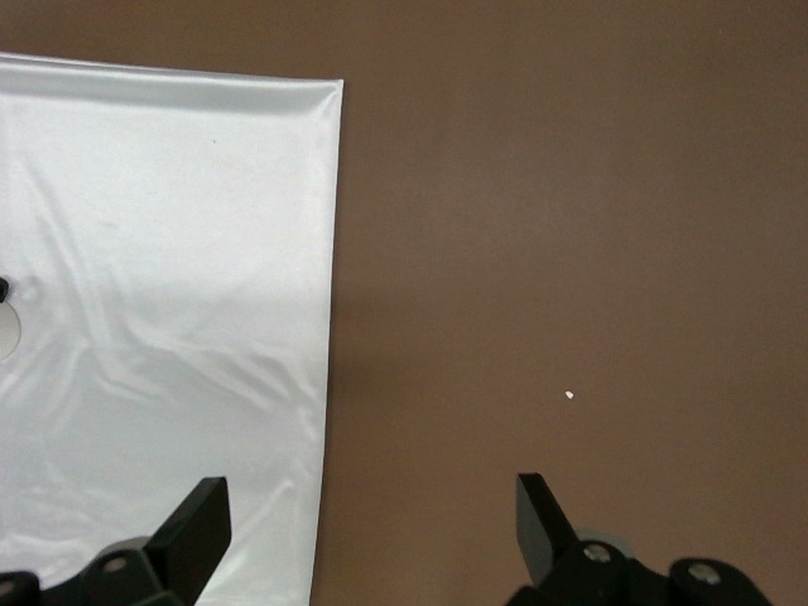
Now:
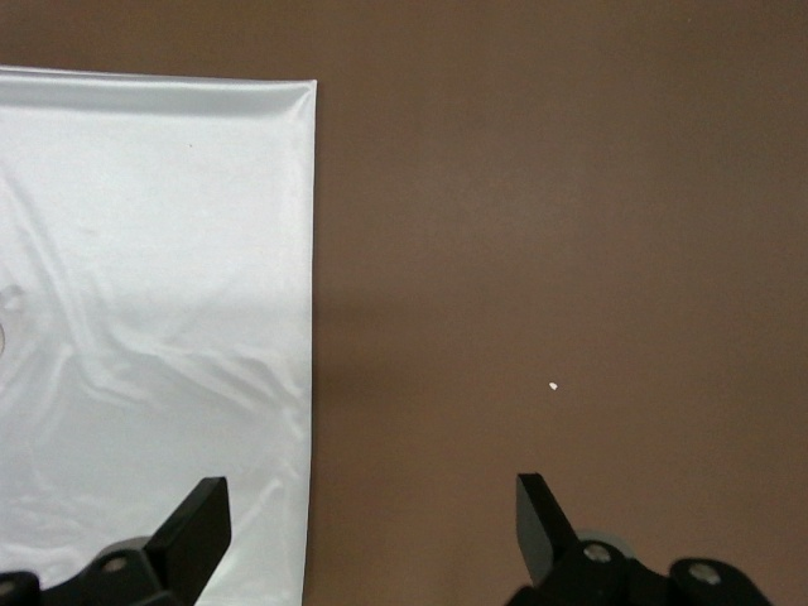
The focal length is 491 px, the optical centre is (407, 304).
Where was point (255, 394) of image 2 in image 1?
[270, 393]
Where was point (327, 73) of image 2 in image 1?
[353, 74]
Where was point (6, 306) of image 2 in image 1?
[24, 296]
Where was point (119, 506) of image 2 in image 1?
[129, 501]
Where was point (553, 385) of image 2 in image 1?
[567, 389]
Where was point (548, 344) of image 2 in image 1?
[566, 352]
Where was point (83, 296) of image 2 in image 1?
[101, 289]
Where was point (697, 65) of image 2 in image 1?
[728, 76]
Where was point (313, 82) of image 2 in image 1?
[340, 82]
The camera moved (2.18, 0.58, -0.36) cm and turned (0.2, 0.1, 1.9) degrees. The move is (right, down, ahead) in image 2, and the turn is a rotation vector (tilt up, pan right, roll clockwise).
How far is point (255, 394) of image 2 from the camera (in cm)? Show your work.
Same point in image 1: (270, 393)
Lens distortion: small
Without the rotation = (270, 393) rotated by (-0.2, -0.1, -1.9) degrees = (272, 399)
Shift in x = 272 - 255 = 17 px
Pixels from centre = 272 - 407 = -135 px
Depth = (focal length × move right - pixels from centre × move ahead) / shift = (491 × 2.18 - (-135) × (-0.36)) / 17 = (1070.38 - 48.6) / 17 = 1021.78 / 17 = 60.1 cm
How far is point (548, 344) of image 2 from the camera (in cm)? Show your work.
Same point in image 1: (566, 352)
Lens distortion: small
Without the rotation = (566, 352) rotated by (-0.2, -0.1, -1.9) degrees = (567, 348)
Shift in x = 567 - 548 = 19 px
Pixels from centre = 567 - 407 = 160 px
Depth = (focal length × move right - pixels from centre × move ahead) / shift = (491 × 2.18 - 160 × (-0.36)) / 19 = (1070.38 - (-57.6)) / 19 = 1127.98 / 19 = 59.4 cm
